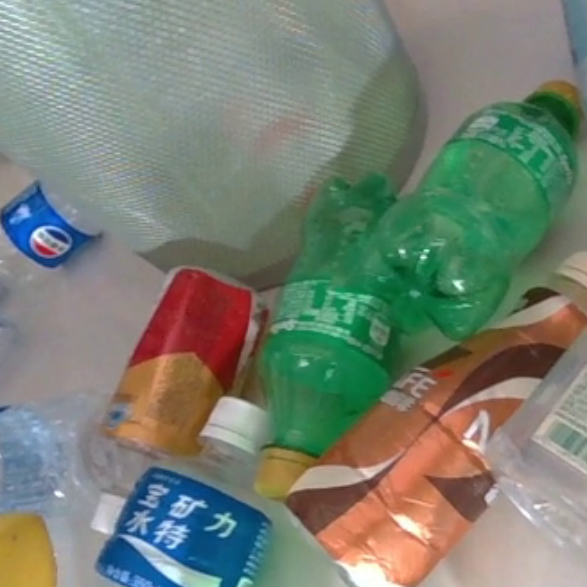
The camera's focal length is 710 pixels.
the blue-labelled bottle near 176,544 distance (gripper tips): 7.9 inches
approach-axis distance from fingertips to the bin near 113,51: 9.0 inches
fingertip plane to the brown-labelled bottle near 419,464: 4.9 inches
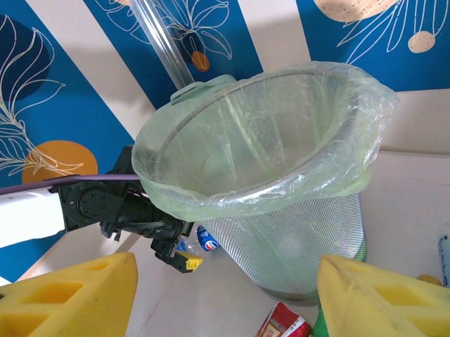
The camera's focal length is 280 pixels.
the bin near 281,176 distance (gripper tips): 6.3 inches
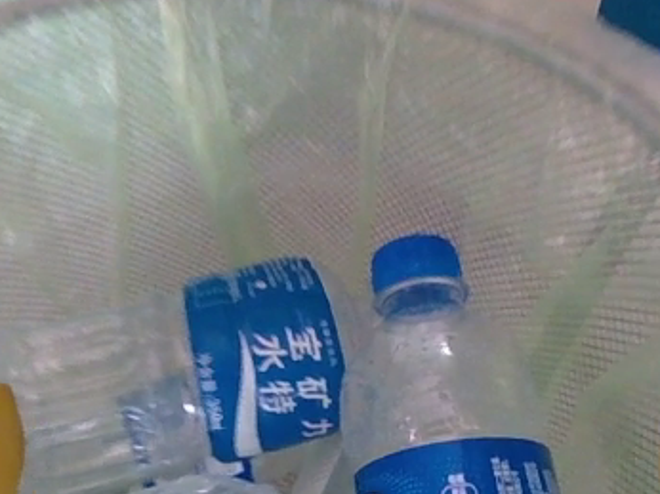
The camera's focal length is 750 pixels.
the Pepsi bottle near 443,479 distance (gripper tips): 4.3 inches
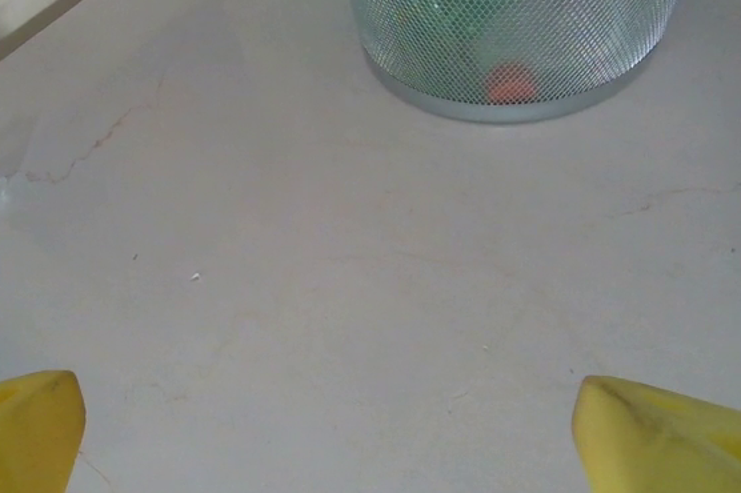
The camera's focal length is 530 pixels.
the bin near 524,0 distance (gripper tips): 9.7 inches
